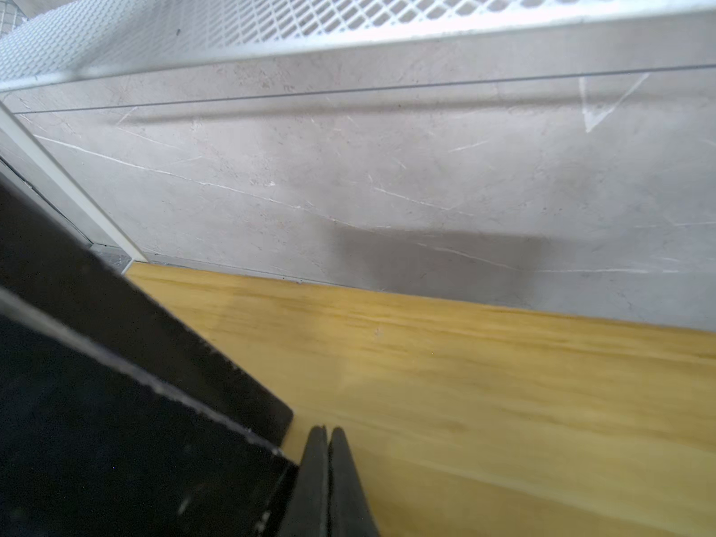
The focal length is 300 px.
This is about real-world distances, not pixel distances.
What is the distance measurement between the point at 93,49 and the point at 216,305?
126mm

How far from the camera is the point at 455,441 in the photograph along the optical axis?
0.320 feet

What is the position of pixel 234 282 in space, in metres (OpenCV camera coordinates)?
(-0.063, 0.007, 0.146)

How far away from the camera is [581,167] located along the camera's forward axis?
224mm

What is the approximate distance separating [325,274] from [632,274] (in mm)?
298

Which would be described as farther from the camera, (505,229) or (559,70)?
(505,229)

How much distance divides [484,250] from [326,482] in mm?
273

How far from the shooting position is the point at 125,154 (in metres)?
0.332

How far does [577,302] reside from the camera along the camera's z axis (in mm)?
319

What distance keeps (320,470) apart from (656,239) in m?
0.302

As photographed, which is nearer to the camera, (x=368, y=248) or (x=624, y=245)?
(x=624, y=245)

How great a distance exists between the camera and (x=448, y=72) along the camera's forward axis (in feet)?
0.650

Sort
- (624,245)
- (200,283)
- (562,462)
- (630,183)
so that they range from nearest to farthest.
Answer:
(562,462)
(200,283)
(630,183)
(624,245)

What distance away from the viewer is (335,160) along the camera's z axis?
0.268 m

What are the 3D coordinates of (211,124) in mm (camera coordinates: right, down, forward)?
(-139, -127, 271)

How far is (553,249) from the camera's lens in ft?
0.923

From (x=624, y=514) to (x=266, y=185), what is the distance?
314mm

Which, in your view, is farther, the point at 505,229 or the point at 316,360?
the point at 505,229

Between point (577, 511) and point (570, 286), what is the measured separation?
0.265m

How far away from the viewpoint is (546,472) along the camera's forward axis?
9.2cm

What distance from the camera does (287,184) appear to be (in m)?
0.302

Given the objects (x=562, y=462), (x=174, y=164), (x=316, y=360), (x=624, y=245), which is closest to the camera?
(x=562, y=462)

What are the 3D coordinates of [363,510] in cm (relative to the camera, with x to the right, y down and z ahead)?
(0.1, 4.5, 6.1)
